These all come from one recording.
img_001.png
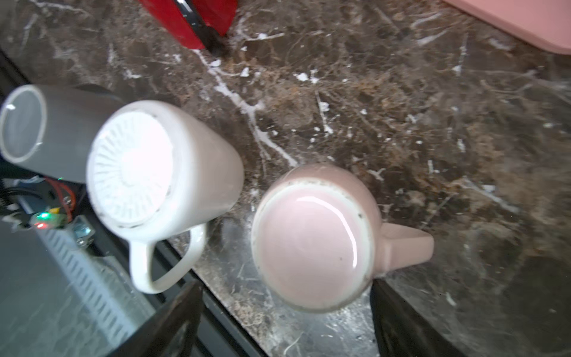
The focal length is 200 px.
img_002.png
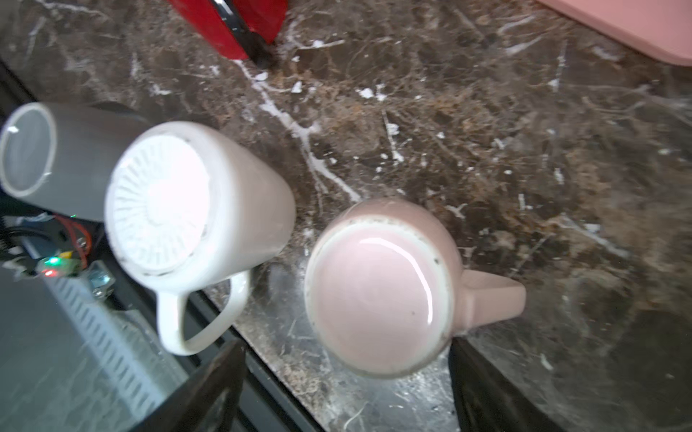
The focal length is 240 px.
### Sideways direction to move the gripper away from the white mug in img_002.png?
right

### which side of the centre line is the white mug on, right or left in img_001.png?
left

